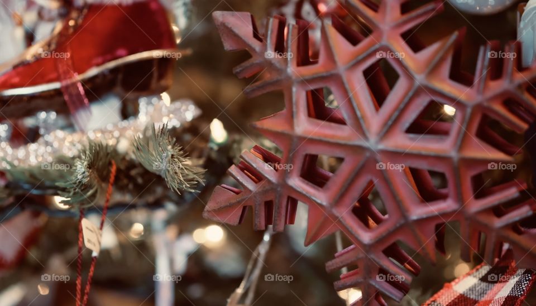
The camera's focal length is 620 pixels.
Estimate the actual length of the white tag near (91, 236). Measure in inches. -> Approx. 1.0 in
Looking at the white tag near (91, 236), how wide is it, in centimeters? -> Approx. 1.2 cm
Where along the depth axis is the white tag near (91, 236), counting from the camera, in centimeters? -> Approx. 39.3 cm
